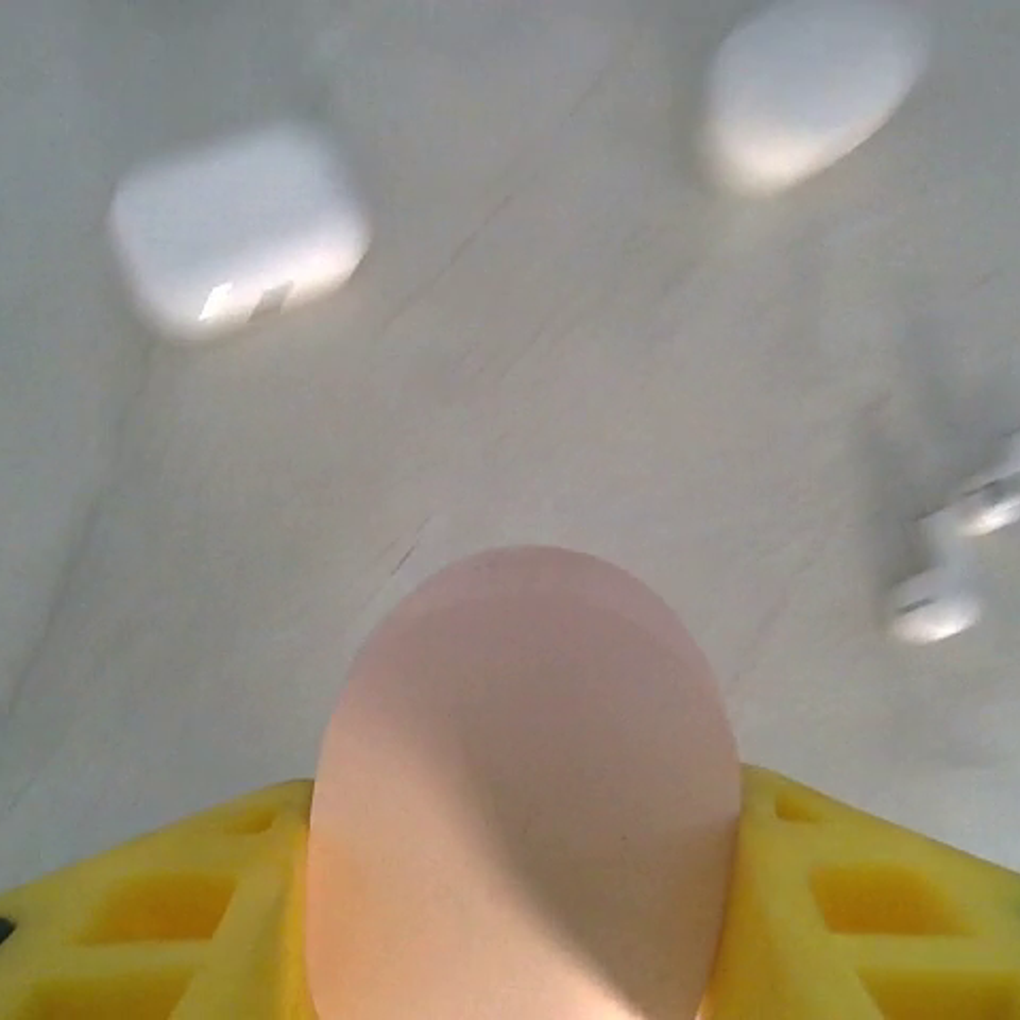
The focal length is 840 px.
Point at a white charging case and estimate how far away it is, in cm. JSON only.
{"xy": [243, 228], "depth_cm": 20.2}
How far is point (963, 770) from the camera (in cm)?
19.3
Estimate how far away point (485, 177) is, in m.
0.231
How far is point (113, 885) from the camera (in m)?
0.067
